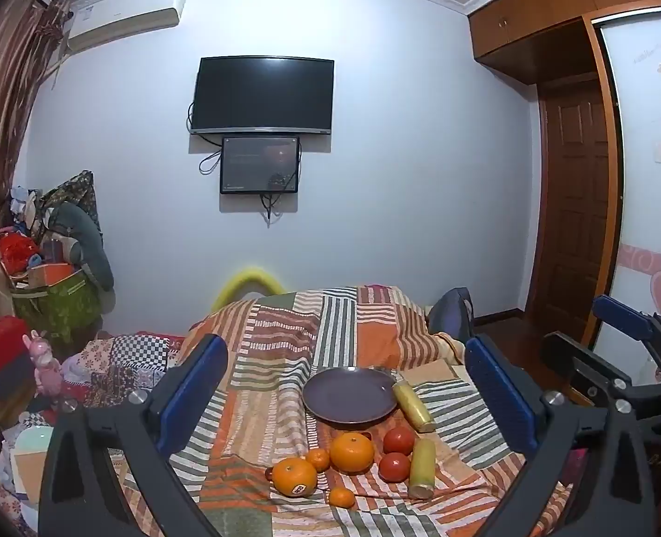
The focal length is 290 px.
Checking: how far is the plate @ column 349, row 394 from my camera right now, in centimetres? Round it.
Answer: Approximately 59 centimetres.
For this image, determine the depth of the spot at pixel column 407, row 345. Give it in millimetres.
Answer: The spot at pixel column 407, row 345 sits about 745 millimetres away.
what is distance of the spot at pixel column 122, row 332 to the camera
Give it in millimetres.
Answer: Its depth is about 1408 millimetres.
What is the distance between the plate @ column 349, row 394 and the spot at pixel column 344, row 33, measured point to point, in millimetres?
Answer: Looks like 1678 millimetres.
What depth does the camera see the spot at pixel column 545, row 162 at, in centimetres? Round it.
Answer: 165 centimetres.
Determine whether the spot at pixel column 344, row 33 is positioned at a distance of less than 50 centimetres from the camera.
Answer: No.
